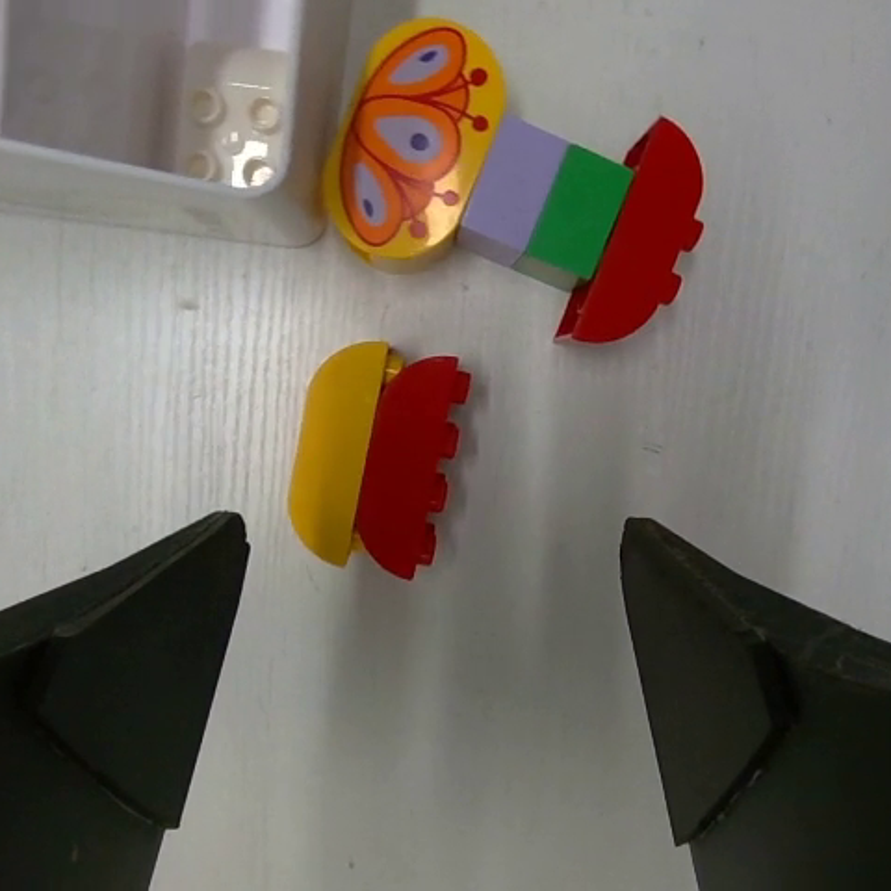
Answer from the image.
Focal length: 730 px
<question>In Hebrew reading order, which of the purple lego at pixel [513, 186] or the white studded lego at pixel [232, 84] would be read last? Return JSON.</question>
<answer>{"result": "the white studded lego"}</answer>
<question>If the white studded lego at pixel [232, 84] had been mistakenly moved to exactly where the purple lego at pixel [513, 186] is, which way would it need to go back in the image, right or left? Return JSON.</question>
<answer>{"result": "left"}</answer>
